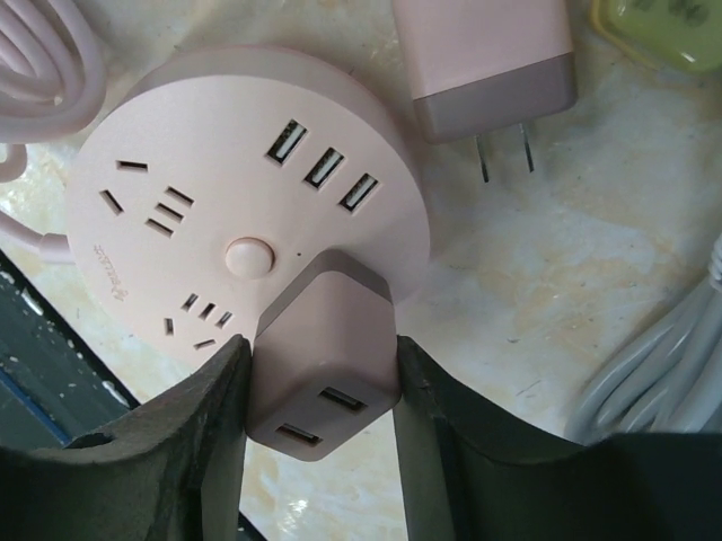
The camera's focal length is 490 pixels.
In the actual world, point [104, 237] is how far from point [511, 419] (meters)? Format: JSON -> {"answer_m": 0.119}
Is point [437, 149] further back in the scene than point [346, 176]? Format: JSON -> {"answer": true}
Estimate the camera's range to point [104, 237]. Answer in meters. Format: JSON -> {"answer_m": 0.138}
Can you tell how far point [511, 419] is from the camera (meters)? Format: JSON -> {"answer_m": 0.084}
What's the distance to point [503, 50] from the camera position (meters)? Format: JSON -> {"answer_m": 0.121}
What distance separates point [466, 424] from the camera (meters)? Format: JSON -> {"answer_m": 0.079}
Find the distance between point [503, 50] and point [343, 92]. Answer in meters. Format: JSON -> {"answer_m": 0.041}
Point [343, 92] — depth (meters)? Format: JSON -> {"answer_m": 0.125}
